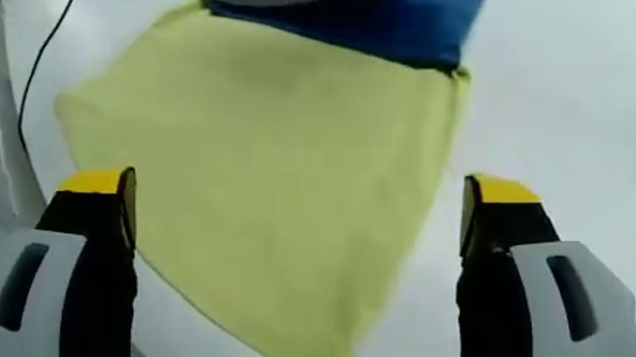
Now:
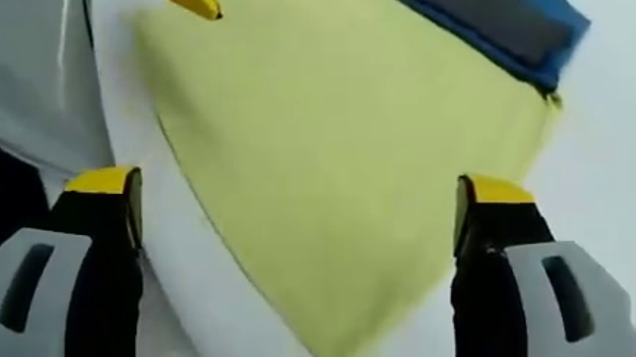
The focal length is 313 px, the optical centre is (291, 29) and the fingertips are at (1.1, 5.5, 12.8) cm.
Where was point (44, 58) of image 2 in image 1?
out of view
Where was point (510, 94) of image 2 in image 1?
[413, 84]
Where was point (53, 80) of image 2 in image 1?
[1, 181]
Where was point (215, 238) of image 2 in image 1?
[167, 288]
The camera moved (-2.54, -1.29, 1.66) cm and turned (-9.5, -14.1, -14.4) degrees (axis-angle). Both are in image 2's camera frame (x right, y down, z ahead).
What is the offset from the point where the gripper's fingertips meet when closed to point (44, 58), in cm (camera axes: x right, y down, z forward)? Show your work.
Same point in image 1: out of view, so can't triangulate
Depth ~ 22.7 cm
Right of the camera ~ -23.4 cm
Down from the camera ~ 2.7 cm
From the fingertips = (right, down, depth) - fingertips = (-23.4, 2.7, 22.7) - (1.1, 5.5, 12.8) = (-24.5, -2.8, 9.9) cm
Is that point where the fingertips would close? no
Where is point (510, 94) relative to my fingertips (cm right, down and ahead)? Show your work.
Same point in image 1: (413, 84)
Lens distortion: too large to triangulate
Depth ~ 19.4 cm
Right of the camera ~ 16.8 cm
Down from the camera ~ 5.1 cm
From the fingertips = (right, down, depth) - fingertips = (16.8, 5.1, 19.4) - (1.1, 5.5, 12.8) = (15.7, -0.4, 6.6) cm
Is that point where the fingertips would close? no
